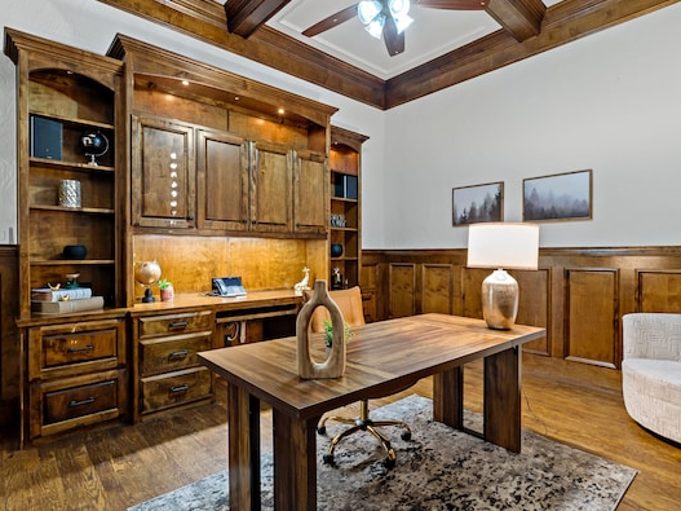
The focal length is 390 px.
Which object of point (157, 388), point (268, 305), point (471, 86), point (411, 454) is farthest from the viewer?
point (471, 86)

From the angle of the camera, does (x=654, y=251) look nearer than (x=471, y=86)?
Yes

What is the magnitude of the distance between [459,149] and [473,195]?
580 millimetres

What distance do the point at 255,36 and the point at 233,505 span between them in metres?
3.93

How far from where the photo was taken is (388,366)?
1609mm

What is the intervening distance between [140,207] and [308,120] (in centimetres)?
195

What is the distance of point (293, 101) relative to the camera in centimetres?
370

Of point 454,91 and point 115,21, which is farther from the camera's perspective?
point 454,91

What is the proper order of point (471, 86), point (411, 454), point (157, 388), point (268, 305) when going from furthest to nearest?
point (471, 86) → point (268, 305) → point (157, 388) → point (411, 454)

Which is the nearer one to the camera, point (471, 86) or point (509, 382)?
point (509, 382)

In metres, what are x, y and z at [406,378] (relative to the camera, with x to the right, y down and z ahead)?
(0.25, 0.47, 1.51)

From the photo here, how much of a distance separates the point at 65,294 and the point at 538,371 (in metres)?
4.01

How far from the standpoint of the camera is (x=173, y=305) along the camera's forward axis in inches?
114

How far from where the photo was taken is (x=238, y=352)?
1809 millimetres

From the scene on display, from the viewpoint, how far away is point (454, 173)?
14.7 feet

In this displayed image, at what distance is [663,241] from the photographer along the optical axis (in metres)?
3.09

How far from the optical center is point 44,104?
9.01 feet

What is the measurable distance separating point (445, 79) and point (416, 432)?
379cm

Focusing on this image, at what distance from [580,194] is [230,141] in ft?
10.2

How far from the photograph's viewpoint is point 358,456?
2.27m

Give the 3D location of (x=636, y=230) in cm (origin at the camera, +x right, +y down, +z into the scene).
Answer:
(242, -20, 322)

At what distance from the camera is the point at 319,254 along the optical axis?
164 inches

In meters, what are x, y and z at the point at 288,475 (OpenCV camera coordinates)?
(-0.18, 0.77, 1.37)
